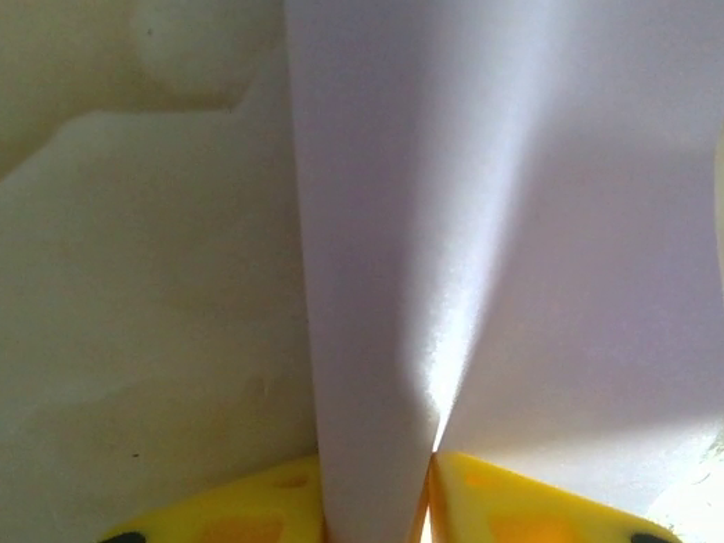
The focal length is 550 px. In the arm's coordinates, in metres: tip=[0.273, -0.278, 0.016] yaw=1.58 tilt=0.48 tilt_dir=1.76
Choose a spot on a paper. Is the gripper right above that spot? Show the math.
Paper: pixel (510, 104)
Where the gripper would land: (387, 477)
Gap right in the picture: about 0.021 m
Gap up in the picture: about 0.061 m
Picture right, in the arm's axes = (cos(yaw), sin(yaw)) = (cos(1.58), sin(1.58)) = (-0.009, 1.000)
Picture up, in the arm's axes = (-sin(yaw), cos(yaw)) = (-1.000, -0.009)
Move = gap right * picture right + gap up * picture up = 0.021 * (-0.009, 1.000) + 0.061 * (-1.000, -0.009) = (-0.061, 0.020) m
New position = tip + move = (0.273, -0.278) + (-0.061, 0.020) = (0.212, -0.258) m
Distance to move = sqrt((-0.061)^2 + 0.020^2) = 0.064 m
Lined up (within 0.02 m)? 0.064 >= 0.02, so no
